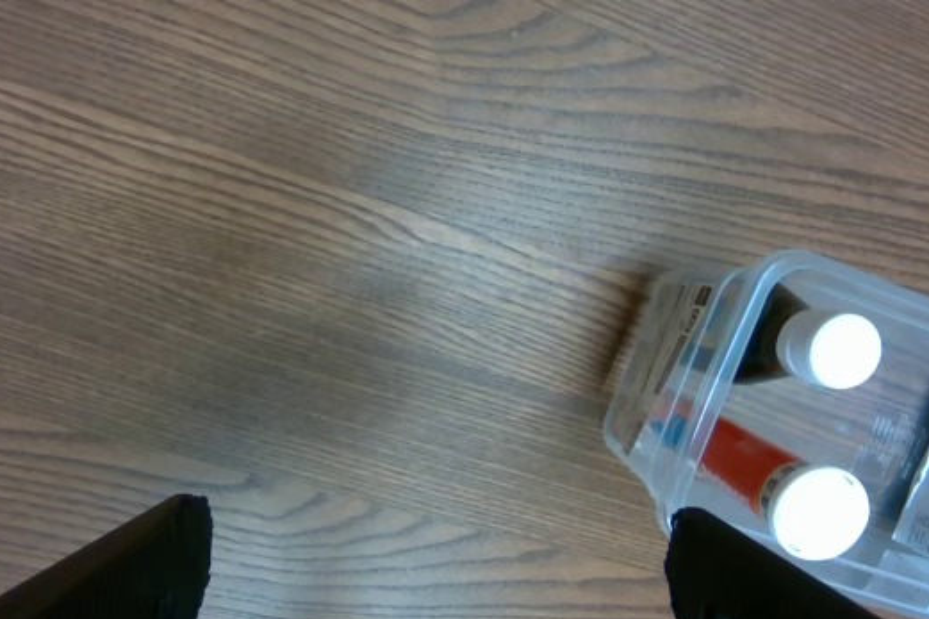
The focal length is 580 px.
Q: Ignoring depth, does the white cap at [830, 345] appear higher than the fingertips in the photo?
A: yes
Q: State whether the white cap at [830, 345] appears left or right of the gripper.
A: right
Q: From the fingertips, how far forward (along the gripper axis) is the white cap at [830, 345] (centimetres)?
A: 12.0
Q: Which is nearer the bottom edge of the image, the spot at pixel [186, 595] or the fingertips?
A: the spot at pixel [186, 595]
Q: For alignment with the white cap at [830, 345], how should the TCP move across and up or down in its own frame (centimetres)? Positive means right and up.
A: 14.8, -3.1
